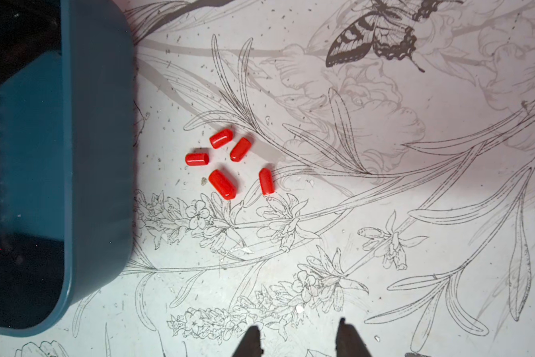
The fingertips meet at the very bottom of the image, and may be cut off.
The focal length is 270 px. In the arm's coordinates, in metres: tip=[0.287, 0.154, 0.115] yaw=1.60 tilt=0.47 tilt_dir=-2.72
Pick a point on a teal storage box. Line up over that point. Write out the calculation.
Teal storage box: at (29, 154)
Spot straight below the gripper: (328, 256)
Gap right in the picture ≈ -0.273 m
Gap up in the picture ≈ 0.074 m
Picture right, in the arm's axes = (cos(yaw), sin(yaw)) = (cos(1.60), sin(1.60)) = (-0.029, 1.000)
Picture up, in the arm's axes = (-sin(yaw), cos(yaw)) = (-1.000, -0.029)
Move = gap right · picture right + gap up · picture up = -0.273 · (-0.029, 1.000) + 0.074 · (-1.000, -0.029) = (-0.066, -0.275) m
Target = tip + move = (0.287, 0.154) + (-0.066, -0.275) = (0.221, -0.121) m
Distance to move = √((-0.066)² + (-0.275)²) = 0.283 m
Lined up before moving (within 0.02 m)? 0.283 ≥ 0.02, so no
